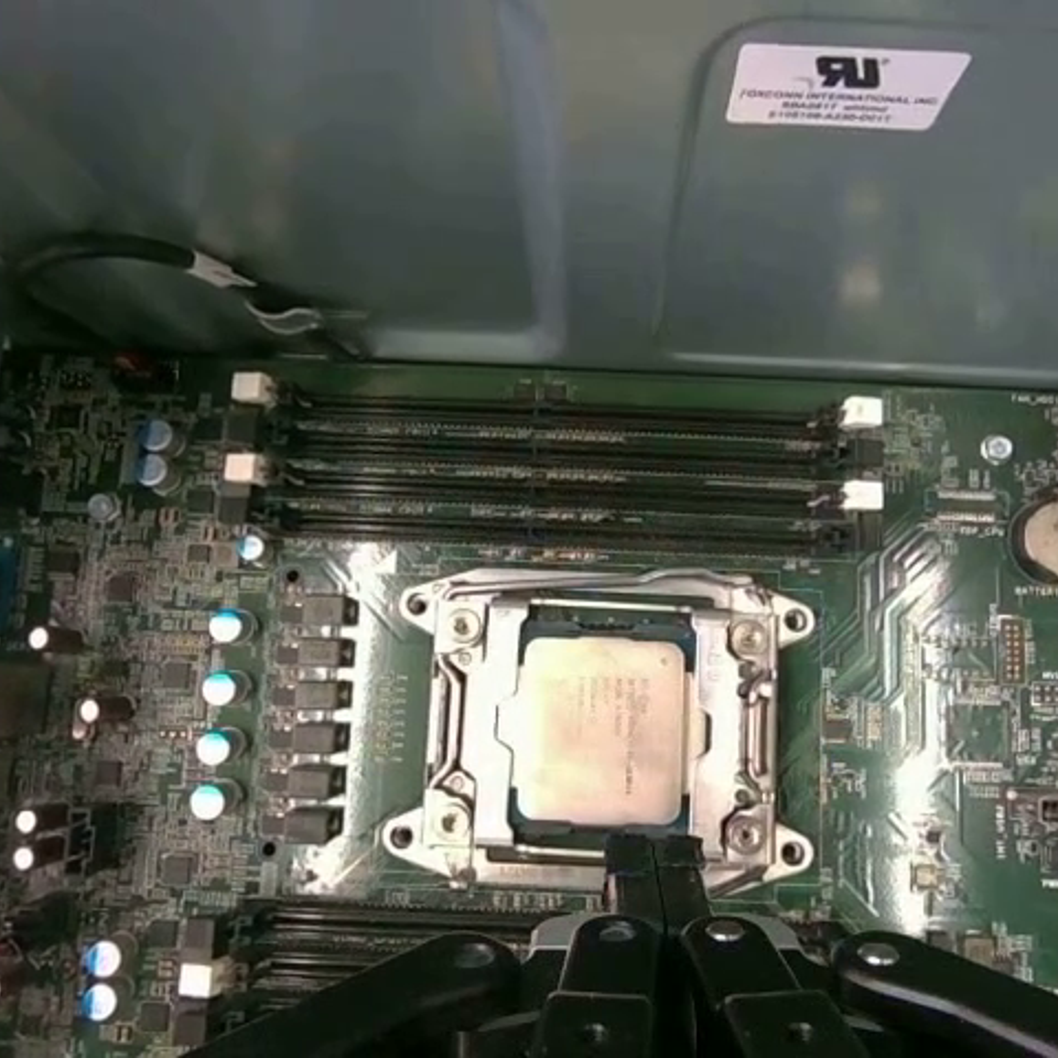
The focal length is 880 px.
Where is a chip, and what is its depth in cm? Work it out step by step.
Location: (598, 726)
Opposite edges: (597, 825), (601, 638)
Span in pixels = √((601 - 597)² + (825 - 638)²) = 187 px
Real span ≈ 4.3 cm
Depth = focal length · real span / span in pixels = 880 · 4.3 / 187 = 20.2 cm
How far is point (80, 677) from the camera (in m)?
0.214
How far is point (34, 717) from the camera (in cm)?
20.9
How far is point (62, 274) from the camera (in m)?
0.179
